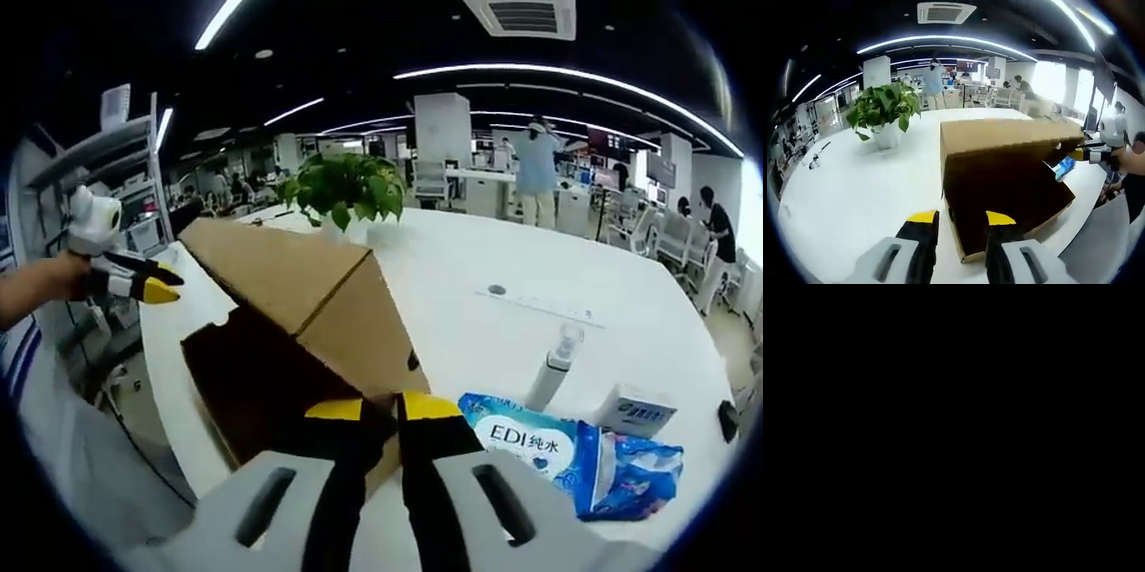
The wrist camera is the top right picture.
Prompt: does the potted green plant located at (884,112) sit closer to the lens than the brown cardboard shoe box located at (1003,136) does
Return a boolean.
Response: False

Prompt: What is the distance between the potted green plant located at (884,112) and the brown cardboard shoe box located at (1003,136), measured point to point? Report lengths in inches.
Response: roughly 17.6 in

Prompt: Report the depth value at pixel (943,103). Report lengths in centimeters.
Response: Pixel (943,103) sits about 269.4 cm away.

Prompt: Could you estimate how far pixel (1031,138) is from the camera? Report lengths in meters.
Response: Roughly 0.129 m.

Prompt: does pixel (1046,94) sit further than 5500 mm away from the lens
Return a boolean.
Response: False

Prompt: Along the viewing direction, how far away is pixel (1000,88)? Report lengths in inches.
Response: About 109.5 in from the camera.

